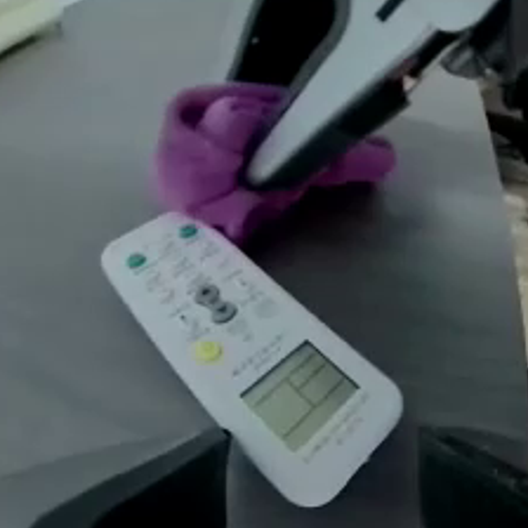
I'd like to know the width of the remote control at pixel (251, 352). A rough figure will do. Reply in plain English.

To fit around the remote control at pixel (251, 352), the fingers should spread 5 cm.

